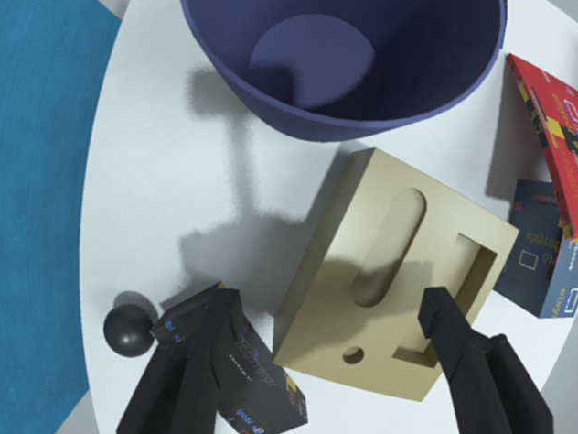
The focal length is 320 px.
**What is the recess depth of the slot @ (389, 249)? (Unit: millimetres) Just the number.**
5

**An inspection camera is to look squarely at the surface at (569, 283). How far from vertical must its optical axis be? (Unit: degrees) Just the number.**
0

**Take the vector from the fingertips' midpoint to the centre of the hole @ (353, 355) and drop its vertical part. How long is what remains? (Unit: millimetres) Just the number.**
48

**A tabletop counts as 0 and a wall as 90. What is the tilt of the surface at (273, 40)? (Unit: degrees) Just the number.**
0

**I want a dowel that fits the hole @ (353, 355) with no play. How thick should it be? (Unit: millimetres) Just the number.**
14

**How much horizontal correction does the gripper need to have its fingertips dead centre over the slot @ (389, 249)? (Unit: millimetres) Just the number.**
41

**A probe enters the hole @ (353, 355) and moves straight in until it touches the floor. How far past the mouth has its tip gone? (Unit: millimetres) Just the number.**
9

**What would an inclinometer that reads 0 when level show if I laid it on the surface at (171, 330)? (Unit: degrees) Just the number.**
0

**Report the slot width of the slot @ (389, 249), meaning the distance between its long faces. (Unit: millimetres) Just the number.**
22

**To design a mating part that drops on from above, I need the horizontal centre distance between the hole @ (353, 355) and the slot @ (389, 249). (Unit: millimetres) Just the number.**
69

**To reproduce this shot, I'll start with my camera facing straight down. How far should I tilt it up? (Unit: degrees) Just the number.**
9

